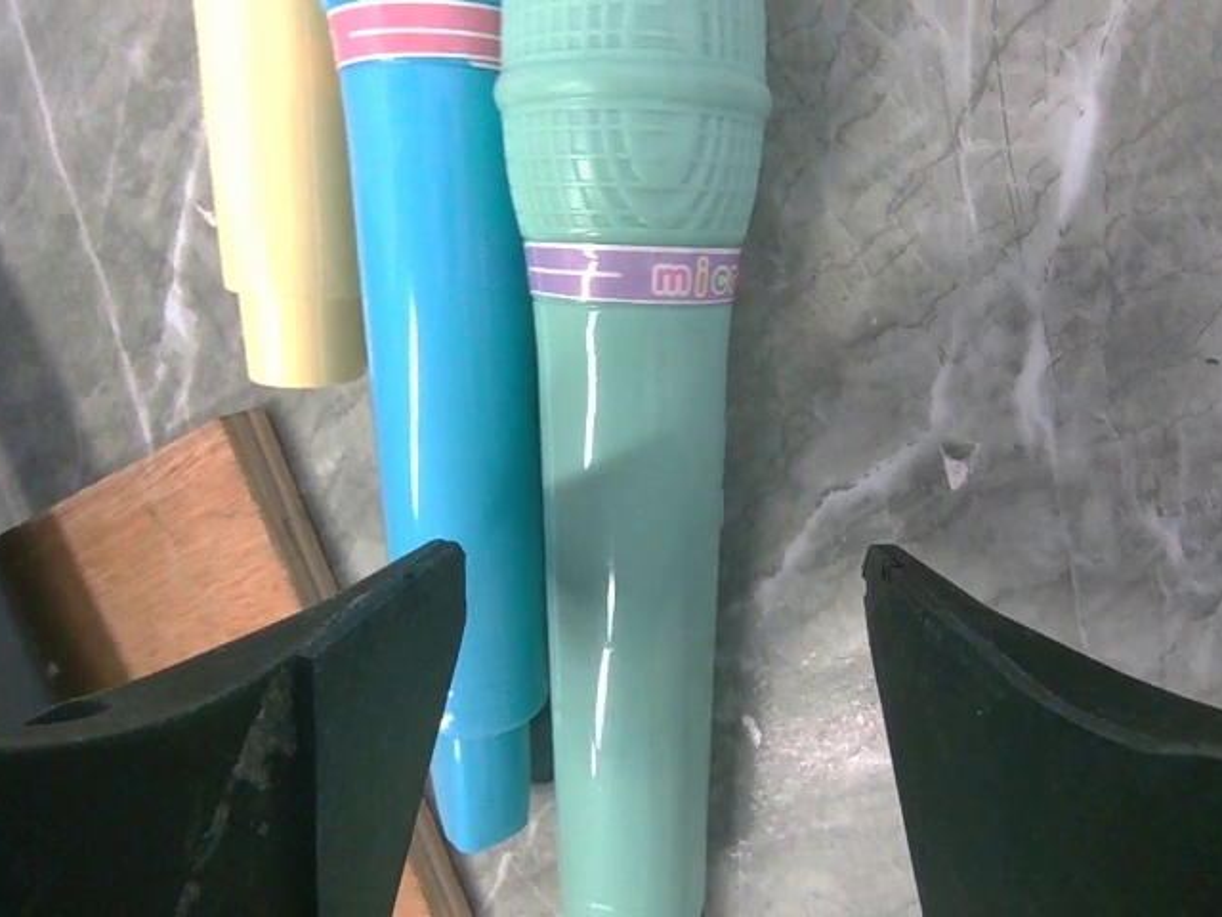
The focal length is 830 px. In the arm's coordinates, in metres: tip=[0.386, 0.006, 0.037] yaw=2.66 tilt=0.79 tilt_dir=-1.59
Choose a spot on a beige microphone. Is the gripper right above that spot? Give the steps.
Beige microphone: at (275, 132)
Going straight down, the gripper lands at: (660, 558)
Gap right in the image ≈ -0.081 m
Gap up in the image ≈ 0.078 m
Image right, in the arm's axes = (cos(yaw), sin(yaw)) = (cos(2.66), sin(2.66)) = (-0.886, 0.463)
Image up, in the arm's axes = (-sin(yaw), cos(yaw)) = (-0.463, -0.886)
Move = gap right * image right + gap up * image up = -0.081 * (-0.886, 0.463) + 0.078 * (-0.463, -0.886) = (0.036, -0.107) m
Target = tip + move = (0.386, 0.006) + (0.036, -0.107) = (0.422, -0.101) m
Length of the move = sqrt(0.036^2 + (-0.107)^2) = 0.113 m
Lined up (within 0.02 m)? 0.113 >= 0.02, so no
